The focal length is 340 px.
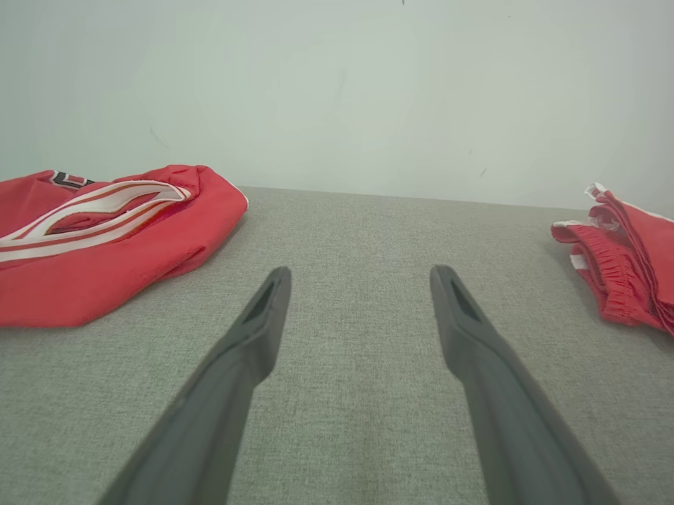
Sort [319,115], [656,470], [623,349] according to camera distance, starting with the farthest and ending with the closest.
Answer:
[319,115], [623,349], [656,470]

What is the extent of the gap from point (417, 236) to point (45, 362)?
12.54 inches

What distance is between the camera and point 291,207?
16.74 inches

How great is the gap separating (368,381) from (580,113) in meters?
0.639

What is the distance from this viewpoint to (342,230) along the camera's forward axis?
367 mm

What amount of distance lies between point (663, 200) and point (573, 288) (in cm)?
58.3

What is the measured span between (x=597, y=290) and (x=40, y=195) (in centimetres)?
48.3

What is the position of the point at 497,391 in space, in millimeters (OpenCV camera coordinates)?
(33, 29, 68)

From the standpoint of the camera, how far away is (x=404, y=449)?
0.584 feet

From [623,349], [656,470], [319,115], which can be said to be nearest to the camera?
[656,470]

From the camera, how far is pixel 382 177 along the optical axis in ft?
2.132

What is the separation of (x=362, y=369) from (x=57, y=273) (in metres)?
0.227

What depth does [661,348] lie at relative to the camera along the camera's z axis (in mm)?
234

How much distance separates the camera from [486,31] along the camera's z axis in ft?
1.744

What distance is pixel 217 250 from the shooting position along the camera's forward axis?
32.8 centimetres

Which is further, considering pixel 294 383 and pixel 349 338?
pixel 349 338

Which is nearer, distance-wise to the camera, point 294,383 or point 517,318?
point 294,383

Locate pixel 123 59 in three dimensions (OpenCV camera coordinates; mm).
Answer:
(-352, -319, 582)

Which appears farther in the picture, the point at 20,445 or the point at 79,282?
the point at 79,282

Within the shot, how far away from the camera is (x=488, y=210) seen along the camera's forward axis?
44.6cm

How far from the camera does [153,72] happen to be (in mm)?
588

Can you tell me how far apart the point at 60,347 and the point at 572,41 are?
755mm

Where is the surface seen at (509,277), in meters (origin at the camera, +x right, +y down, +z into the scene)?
(0.157, 0.023, 0.300)
